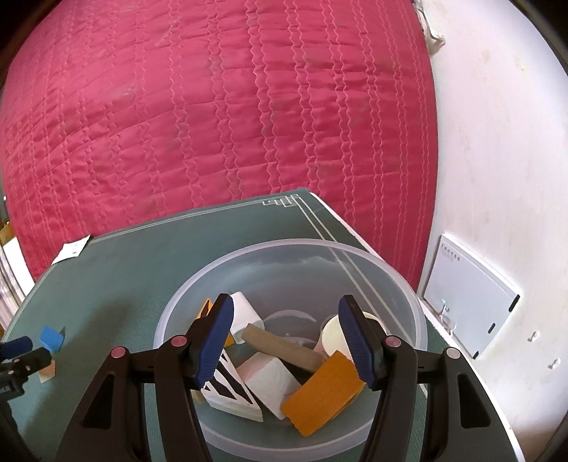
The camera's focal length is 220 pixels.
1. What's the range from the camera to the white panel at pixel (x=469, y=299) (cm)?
54.7 cm
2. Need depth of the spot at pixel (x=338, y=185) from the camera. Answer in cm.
56.1 cm
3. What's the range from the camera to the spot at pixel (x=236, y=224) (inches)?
16.0 in
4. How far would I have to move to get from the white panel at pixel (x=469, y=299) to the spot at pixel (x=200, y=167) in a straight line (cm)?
93.7 cm
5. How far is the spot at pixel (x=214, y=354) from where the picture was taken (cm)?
8.2 cm
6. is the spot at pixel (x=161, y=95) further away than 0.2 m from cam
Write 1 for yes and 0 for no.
1
